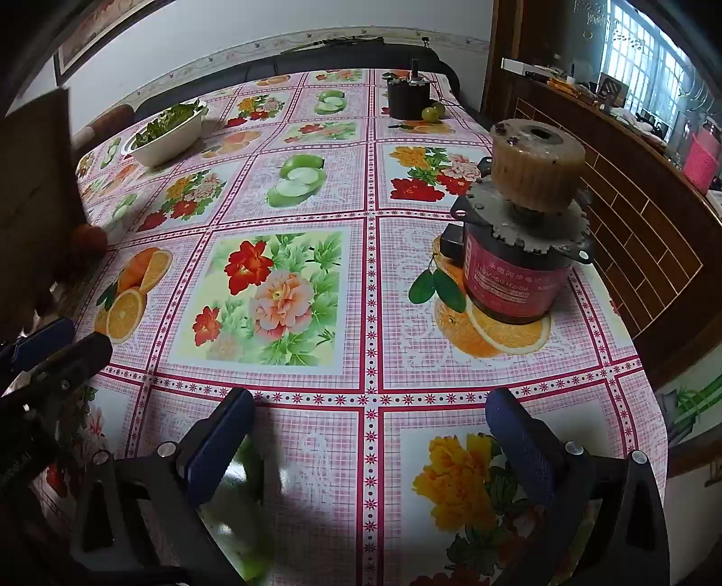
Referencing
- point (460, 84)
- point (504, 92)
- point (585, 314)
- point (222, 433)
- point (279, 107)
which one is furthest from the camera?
point (460, 84)

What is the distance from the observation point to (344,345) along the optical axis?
0.418ft

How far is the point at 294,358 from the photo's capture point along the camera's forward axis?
0.12 m

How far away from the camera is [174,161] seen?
27.6cm

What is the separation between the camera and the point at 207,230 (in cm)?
18.2

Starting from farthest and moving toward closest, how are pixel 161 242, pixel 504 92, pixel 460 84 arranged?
1. pixel 460 84
2. pixel 504 92
3. pixel 161 242

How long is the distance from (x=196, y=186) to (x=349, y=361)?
24.6 cm

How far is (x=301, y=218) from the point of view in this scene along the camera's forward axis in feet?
0.59

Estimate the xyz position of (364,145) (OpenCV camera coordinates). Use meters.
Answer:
(-0.004, -0.164, 0.242)

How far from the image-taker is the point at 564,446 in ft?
0.20

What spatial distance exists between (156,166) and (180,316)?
12.76 inches

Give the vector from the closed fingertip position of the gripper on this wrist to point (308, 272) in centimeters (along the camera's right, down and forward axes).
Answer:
(-3.5, -5.8, 2.4)

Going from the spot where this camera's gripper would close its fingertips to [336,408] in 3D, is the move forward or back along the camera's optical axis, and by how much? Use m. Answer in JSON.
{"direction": "back", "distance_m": 0.019}

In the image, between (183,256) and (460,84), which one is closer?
(183,256)

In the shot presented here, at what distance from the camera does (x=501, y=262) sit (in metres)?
0.10

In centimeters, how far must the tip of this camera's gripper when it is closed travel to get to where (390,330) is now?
2.9

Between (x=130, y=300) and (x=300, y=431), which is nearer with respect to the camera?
(x=300, y=431)

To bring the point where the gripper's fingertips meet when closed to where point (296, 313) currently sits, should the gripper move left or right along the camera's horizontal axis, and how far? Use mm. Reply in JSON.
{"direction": "left", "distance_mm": 38}

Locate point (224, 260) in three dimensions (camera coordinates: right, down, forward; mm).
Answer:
(-94, -33, 162)

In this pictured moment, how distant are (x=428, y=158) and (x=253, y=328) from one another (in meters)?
0.20

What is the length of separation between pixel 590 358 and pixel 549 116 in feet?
3.18

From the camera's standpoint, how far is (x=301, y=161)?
232mm

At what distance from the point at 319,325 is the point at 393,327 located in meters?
0.04

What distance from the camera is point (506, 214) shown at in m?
0.10

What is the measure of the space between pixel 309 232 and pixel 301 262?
2.6 cm

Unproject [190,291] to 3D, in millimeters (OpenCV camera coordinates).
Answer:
(-112, -12, 149)
